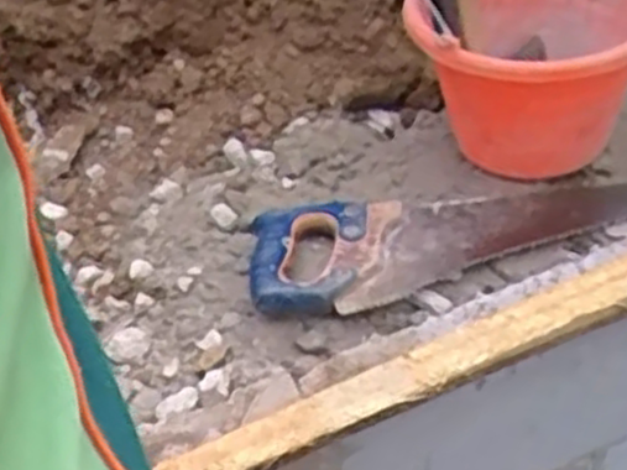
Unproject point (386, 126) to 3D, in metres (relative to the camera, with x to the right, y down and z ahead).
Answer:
(0.078, -0.115, 1.019)

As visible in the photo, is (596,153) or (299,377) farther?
(596,153)

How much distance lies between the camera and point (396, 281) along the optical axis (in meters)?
0.82

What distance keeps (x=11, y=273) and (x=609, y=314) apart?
2.050 ft

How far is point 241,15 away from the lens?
1.06 metres

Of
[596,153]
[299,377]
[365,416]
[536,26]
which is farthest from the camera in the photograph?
[536,26]

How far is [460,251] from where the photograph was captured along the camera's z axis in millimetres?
850

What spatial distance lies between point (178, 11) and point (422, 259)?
0.43 metres

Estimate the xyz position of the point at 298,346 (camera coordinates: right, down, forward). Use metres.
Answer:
(-0.013, 0.096, 0.813)

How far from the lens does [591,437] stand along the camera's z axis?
898 millimetres

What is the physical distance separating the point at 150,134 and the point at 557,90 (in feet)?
1.50

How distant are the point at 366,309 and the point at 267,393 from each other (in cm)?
11.5

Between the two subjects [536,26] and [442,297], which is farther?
[536,26]

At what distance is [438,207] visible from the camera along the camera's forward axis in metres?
0.90

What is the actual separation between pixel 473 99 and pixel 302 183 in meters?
0.20

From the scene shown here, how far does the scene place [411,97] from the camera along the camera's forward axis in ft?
3.43

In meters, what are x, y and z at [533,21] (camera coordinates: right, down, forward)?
(0.229, -0.222, 0.991)

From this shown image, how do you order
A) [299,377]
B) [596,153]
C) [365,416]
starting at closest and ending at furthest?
1. [365,416]
2. [299,377]
3. [596,153]

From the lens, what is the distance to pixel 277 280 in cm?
81.7

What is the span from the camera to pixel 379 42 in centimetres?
112.7

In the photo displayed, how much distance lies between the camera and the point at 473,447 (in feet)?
2.76

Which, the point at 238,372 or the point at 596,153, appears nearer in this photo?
the point at 238,372

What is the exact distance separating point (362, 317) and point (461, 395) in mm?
108
